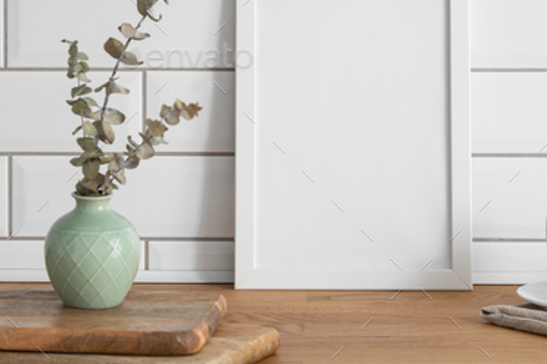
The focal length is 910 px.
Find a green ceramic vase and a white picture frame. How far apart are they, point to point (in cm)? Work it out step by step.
Green ceramic vase: at (92, 255), depth ≈ 83.7 cm
White picture frame: at (353, 127), depth ≈ 101.7 cm
Difference in the image plane ≈ 25.6 cm
Depth difference = 101.7 - 83.7 = 18.0 cm
Straight-line distance = √(difference in the image plane² + depth difference²) = √(25.6² + 18.0²) = 31.3 cm
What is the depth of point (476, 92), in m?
1.035
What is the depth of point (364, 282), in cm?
100.6
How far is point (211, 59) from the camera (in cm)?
103.2
